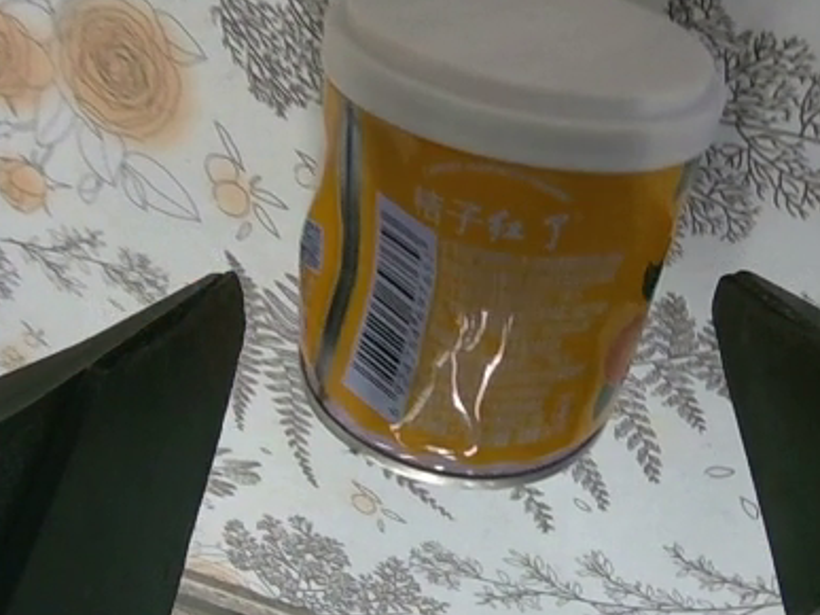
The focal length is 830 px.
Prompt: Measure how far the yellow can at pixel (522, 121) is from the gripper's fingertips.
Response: ~4.8 cm.

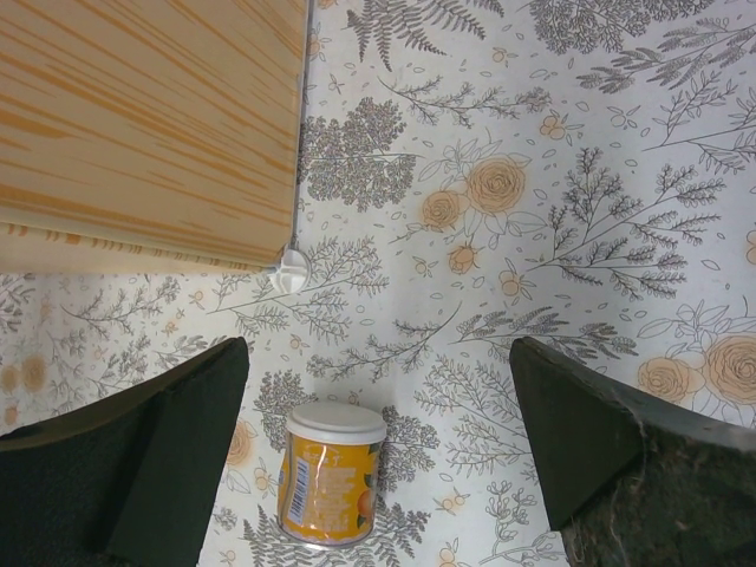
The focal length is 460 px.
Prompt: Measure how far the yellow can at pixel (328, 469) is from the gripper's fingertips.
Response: ~15.8 cm.

